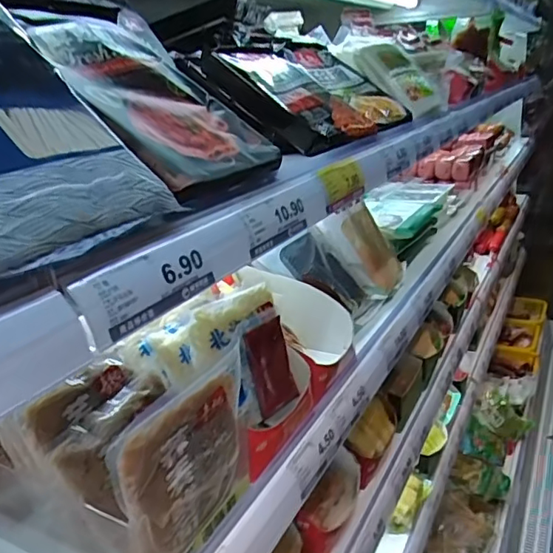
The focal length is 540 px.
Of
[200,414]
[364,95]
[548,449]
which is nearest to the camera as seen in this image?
[200,414]

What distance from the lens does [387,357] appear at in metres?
0.70

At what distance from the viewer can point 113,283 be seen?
0.28 m

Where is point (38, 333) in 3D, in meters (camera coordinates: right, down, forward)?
(-0.107, 0.025, 0.243)

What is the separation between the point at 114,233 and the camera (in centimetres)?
28.4

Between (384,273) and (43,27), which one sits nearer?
(43,27)

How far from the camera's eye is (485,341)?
1.64m

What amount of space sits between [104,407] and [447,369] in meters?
0.88

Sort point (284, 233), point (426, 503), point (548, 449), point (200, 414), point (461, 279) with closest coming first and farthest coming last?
1. point (200, 414)
2. point (284, 233)
3. point (426, 503)
4. point (461, 279)
5. point (548, 449)

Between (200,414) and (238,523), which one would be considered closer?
(200,414)

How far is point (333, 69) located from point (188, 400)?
1.896ft

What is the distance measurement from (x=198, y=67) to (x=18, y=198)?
411 mm

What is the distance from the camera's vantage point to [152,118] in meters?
0.38

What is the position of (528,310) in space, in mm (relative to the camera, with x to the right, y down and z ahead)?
(1087, 145, 2339)

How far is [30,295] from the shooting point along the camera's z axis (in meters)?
0.25

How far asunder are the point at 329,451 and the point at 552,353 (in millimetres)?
2025

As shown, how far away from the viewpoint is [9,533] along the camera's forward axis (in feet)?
1.40

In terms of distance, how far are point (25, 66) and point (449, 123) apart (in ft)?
2.63

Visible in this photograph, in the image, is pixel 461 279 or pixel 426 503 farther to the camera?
pixel 461 279

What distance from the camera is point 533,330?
222.1cm

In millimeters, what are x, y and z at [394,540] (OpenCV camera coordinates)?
(222, 497, 1025)

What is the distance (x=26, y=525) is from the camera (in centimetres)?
42.9

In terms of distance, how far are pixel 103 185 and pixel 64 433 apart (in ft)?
0.62
